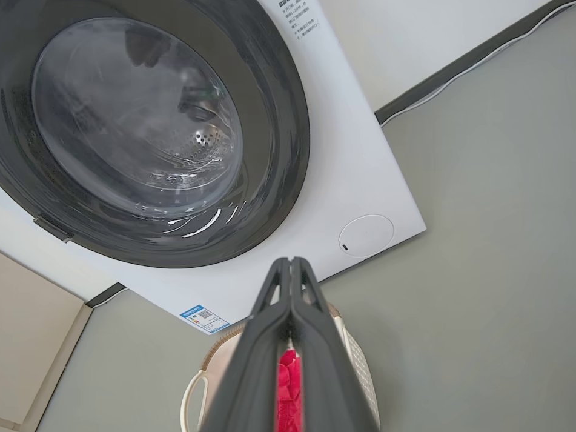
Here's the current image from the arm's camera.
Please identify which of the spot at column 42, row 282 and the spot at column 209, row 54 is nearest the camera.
the spot at column 209, row 54
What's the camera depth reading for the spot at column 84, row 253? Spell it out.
sixty-one centimetres
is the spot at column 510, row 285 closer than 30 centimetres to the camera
no
